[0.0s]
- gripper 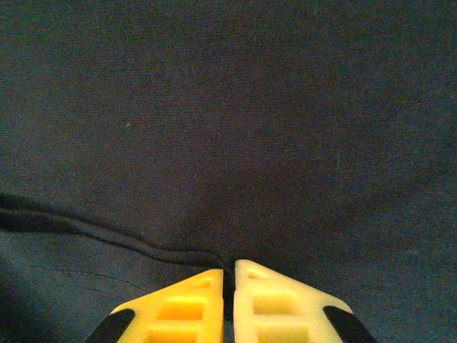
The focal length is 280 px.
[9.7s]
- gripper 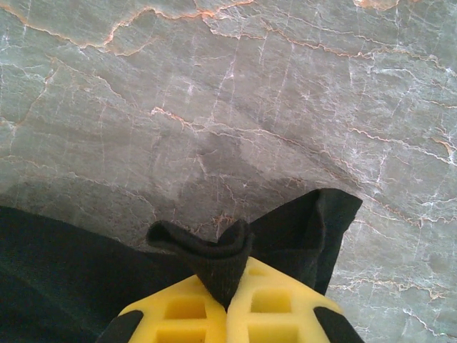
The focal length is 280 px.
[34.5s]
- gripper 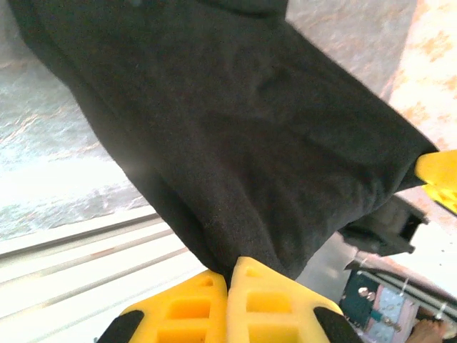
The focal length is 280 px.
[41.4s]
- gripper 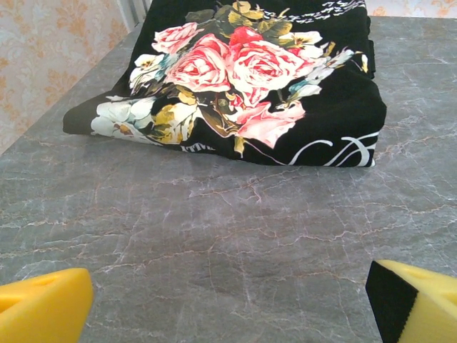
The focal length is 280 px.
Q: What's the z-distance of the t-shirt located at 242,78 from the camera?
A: about 9.3 inches
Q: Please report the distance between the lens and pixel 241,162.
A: about 8.5 inches
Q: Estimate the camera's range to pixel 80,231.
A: about 7.5 inches
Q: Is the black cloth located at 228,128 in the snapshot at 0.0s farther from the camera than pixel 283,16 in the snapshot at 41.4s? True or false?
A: false
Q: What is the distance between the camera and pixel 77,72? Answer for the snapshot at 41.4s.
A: about 14.9 inches
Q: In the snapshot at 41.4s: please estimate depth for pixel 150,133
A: about 8.1 inches
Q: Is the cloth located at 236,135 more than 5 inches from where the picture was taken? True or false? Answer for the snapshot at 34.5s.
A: true
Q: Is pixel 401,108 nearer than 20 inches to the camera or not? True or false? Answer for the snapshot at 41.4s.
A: true
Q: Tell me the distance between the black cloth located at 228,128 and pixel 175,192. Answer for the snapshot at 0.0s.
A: about 1.1 inches
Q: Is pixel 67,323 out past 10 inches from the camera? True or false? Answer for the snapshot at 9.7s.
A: false
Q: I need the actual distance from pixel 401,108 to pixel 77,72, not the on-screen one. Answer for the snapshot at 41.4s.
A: about 15.2 inches
